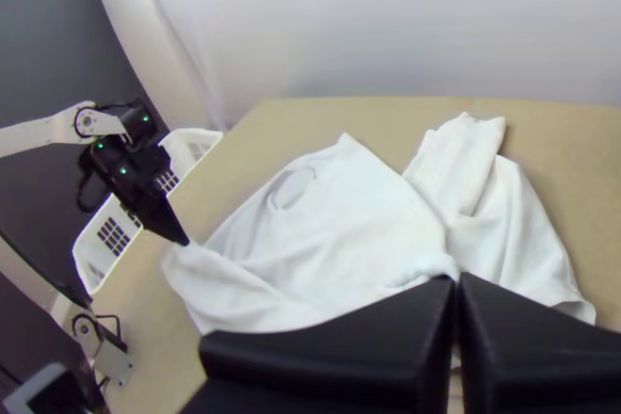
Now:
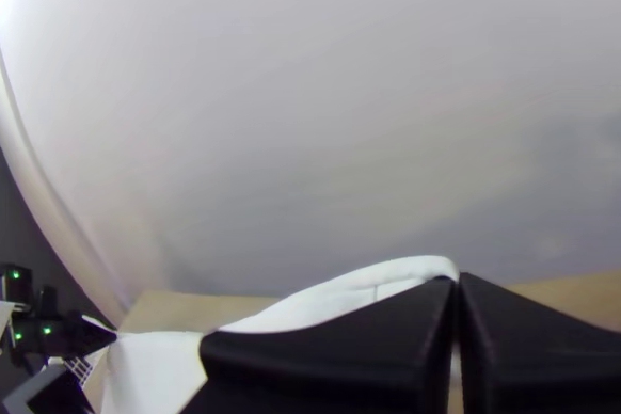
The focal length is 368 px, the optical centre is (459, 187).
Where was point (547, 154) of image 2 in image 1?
[602, 33]
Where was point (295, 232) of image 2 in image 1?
[430, 53]
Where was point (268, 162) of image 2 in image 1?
[427, 5]
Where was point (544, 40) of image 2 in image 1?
out of view
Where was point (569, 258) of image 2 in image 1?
[604, 103]
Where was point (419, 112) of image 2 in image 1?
out of view
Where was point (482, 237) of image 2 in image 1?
[555, 75]
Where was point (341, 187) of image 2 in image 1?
[475, 27]
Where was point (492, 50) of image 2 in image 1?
out of view
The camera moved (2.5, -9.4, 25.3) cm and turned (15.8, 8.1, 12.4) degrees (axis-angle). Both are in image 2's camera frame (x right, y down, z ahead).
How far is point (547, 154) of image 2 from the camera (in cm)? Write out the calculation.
Match in image 1: (602, 33)
Lens distortion: too large to triangulate
Estimated depth ≈ 32.5 cm
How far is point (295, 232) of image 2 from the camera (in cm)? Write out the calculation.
Match in image 1: (430, 53)
Lens distortion: too large to triangulate
Estimated depth ≈ 42.3 cm
